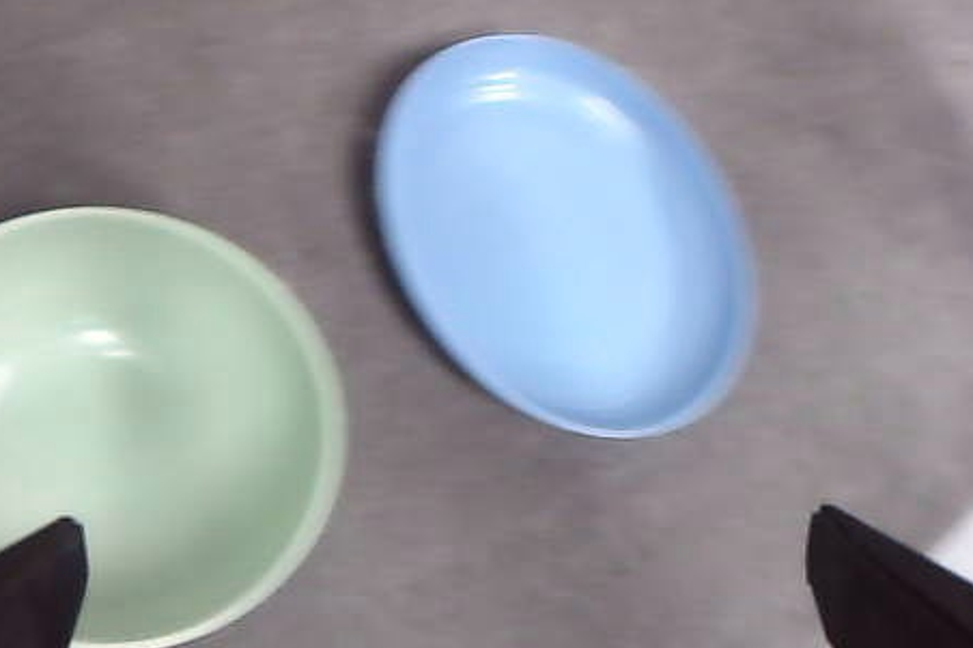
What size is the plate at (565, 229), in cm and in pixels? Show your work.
True size ≈ 20.4 cm
Edges: (432, 54), (694, 420)
Size in pixels = √((694 - 432)² + (420 - 54)²) = 450 px
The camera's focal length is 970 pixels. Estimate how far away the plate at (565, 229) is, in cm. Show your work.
Distance = focal length · true size / size in pixels = 970 · 20.4 / 450 = 44.0 cm
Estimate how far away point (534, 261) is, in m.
0.45
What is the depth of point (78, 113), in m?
0.38
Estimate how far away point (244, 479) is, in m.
0.35
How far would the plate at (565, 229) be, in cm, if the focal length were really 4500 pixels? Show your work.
Distance = focal length · true size / size in pixels = 4500 · 20.4 / 450 = 204.0 cm
